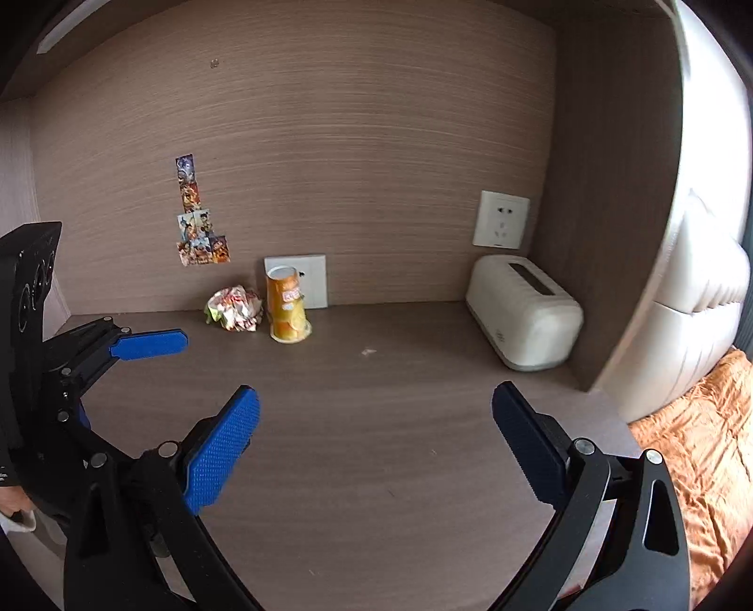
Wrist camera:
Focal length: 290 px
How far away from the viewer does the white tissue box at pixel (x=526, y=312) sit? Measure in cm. 28.2 cm
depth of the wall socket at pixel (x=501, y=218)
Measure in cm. 37.0 cm
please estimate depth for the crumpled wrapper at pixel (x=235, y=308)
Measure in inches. 13.5 in
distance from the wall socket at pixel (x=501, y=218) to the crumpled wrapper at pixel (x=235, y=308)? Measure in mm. 382 mm
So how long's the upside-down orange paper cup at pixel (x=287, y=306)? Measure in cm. 9.5 cm
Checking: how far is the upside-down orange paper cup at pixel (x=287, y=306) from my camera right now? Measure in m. 0.327 m
